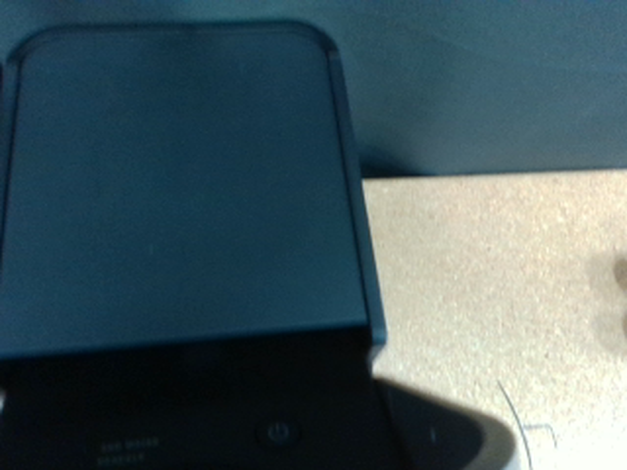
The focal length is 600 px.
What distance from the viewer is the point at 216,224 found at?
0.191m

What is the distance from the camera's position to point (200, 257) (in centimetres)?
18.6

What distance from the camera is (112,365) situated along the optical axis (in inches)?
6.83

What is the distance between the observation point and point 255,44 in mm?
223

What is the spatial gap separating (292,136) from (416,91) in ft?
0.843

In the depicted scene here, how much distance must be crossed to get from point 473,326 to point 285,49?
347 mm

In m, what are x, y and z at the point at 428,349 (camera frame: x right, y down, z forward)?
(0.086, 0.095, 0.494)

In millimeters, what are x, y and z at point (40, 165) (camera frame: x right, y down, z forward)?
(-91, -22, 194)

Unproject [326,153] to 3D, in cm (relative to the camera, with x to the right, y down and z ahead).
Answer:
(0.1, -2.8, 20.6)

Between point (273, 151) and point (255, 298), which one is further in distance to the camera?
point (273, 151)

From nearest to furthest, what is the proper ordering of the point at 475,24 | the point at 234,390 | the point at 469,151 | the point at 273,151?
the point at 234,390 < the point at 273,151 < the point at 475,24 < the point at 469,151

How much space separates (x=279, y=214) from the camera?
0.638ft

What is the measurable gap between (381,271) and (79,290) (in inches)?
14.24

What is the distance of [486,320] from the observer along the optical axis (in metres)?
0.509

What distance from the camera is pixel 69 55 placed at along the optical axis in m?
0.213

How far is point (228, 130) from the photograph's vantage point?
20.6cm

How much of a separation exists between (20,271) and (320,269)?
0.292ft

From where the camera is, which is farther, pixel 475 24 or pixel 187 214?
pixel 475 24

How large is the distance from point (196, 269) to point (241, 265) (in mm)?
14

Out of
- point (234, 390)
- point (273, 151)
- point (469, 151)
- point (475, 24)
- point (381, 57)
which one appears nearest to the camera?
point (234, 390)

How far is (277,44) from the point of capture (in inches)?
8.80

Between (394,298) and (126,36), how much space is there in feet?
1.125

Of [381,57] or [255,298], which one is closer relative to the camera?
[255,298]
